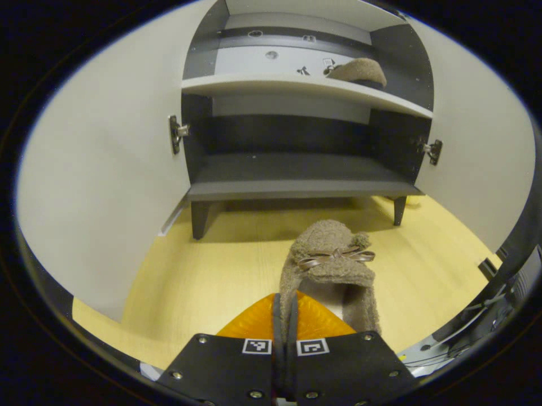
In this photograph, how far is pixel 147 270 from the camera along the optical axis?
247mm

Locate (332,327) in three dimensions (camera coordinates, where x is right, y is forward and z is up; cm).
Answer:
(3.5, 7.9, -8.5)

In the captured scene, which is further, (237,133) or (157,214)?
(237,133)

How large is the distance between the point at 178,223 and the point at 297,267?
30.9 centimetres

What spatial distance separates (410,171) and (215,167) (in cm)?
42.6

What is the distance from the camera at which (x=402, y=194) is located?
0.892ft

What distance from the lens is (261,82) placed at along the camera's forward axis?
211mm

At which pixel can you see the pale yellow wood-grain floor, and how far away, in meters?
[201,271], 0.257 meters

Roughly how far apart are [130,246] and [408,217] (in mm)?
556

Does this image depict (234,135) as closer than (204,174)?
No

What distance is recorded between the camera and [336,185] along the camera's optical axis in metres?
0.266

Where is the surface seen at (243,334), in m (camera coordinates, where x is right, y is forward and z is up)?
(-0.017, 0.076, -0.085)

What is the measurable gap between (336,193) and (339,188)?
0.012 m

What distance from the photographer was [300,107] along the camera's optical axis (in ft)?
1.367

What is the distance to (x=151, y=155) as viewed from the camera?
0.147 metres

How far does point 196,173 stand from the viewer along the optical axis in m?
0.298

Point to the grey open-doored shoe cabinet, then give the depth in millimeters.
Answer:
[297,186], 259 millimeters

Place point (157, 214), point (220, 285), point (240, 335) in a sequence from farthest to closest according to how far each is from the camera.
point (220, 285)
point (157, 214)
point (240, 335)

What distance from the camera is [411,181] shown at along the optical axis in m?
0.314
